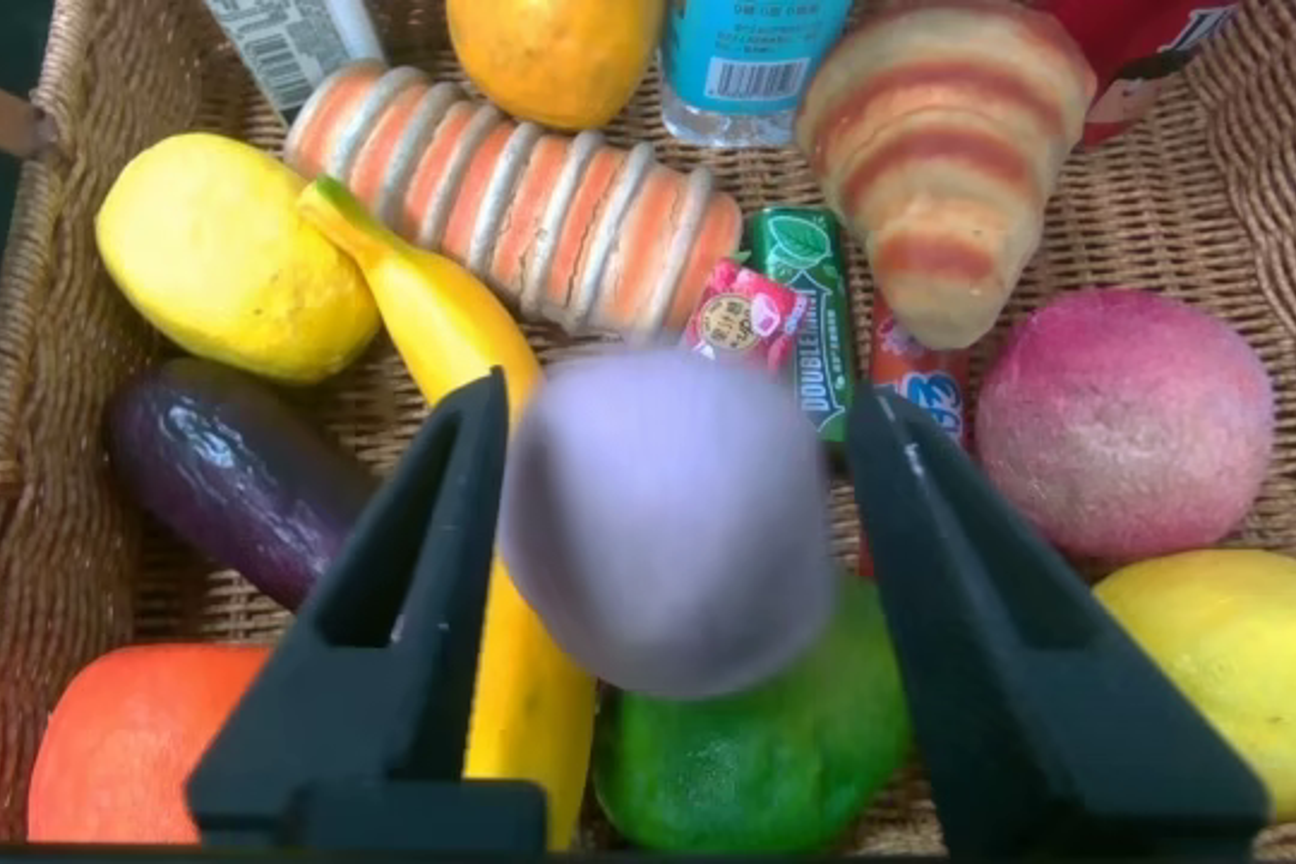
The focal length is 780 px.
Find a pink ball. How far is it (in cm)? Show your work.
Position in the image: (1129, 397)
Edges: (1125, 291), (1125, 560)
Span in the image = 560 − 291 = 269 px
Real span ≈ 7.0 cm
Depth = focal length × real span / span in the image = 780 × 7.0 / 269 = 20.3 cm
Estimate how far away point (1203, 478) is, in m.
0.187
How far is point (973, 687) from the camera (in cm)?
9.2
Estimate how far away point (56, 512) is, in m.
0.196
